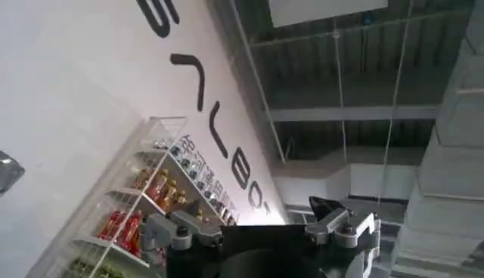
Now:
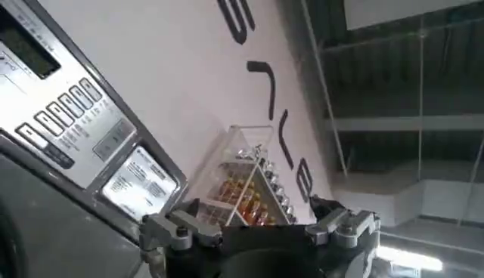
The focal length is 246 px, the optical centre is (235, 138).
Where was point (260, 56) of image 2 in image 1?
[186, 49]
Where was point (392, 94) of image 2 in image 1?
[322, 87]
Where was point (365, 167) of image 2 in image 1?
[302, 155]
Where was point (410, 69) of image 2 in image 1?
[336, 65]
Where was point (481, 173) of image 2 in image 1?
[391, 156]
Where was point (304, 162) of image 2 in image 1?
[240, 151]
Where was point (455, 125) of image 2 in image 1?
[370, 115]
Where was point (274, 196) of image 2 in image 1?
[192, 182]
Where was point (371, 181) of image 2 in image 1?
[307, 167]
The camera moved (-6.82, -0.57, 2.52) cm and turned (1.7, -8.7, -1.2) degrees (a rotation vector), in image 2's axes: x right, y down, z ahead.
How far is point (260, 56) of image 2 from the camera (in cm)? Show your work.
In image 1: (186, 49)
Lens distortion: small
Without the rotation = (186, 49) rotated by (-1.7, 8.7, 1.2) degrees = (226, 58)
Shift in x = 226 - 260 = -34 px
Pixels from centre = 226 - 235 = -9 px
Depth = (focal length * move right - pixels from centre * move ahead) / shift = (246 * (-6.82) - (-9) * 2.52) / (-34) = (-1677.72 - (-22.68)) / (-34) = -1655.04 / (-34) = 48.7 cm
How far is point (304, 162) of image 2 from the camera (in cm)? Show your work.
In image 1: (240, 151)
Lens distortion: small
Without the rotation = (240, 151) rotated by (-1.7, 8.7, 1.2) degrees = (277, 159)
Shift in x = 277 - 304 = -27 px
Pixels from centre = 277 - 235 = 42 px
Depth = (focal length * move right - pixels from centre * move ahead) / shift = (246 * (-6.82) - 42 * 2.52) / (-27) = (-1677.72 - 105.84) / (-27) = -1783.56 / (-27) = 66.1 cm
